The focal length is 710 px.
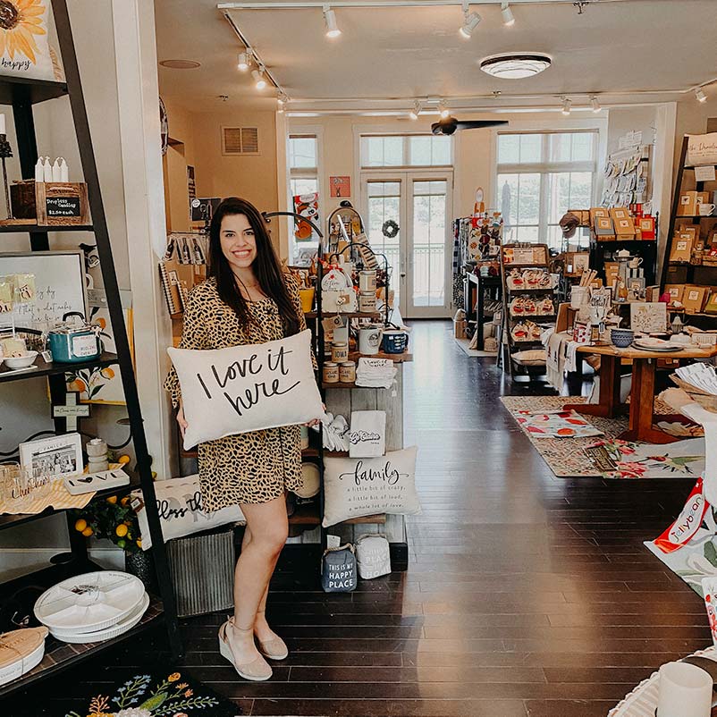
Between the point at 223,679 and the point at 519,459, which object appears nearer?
the point at 223,679

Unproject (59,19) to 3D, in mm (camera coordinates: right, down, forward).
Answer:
(-885, -1004, 2102)

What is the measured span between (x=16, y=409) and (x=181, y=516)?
0.82 m

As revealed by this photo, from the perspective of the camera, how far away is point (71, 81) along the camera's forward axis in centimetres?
214

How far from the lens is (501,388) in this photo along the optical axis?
6730 millimetres

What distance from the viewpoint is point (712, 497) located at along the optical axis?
9.73 ft

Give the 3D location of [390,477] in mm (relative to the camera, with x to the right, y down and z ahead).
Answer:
(138, 520, 3094)

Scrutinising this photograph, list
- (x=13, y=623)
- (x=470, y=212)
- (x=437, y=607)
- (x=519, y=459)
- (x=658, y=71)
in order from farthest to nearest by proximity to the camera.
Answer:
(x=470, y=212)
(x=658, y=71)
(x=519, y=459)
(x=437, y=607)
(x=13, y=623)

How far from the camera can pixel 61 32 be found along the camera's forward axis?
2.10 meters

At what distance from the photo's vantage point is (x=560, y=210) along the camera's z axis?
10.8 metres

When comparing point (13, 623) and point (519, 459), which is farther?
point (519, 459)

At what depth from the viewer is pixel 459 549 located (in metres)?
3.40

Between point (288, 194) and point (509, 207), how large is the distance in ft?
15.1

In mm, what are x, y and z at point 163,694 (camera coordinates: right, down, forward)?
(-642, 1103, 2332)

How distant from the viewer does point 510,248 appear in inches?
294

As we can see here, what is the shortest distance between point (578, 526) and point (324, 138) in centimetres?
829

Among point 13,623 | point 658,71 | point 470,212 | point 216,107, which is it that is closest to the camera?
point 13,623

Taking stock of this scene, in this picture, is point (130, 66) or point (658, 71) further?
point (658, 71)

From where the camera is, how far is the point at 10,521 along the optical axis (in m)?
2.13

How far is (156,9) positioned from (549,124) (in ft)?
25.7

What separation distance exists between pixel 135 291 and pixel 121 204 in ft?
1.14

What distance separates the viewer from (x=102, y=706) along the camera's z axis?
2.27 meters

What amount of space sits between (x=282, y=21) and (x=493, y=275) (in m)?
4.60
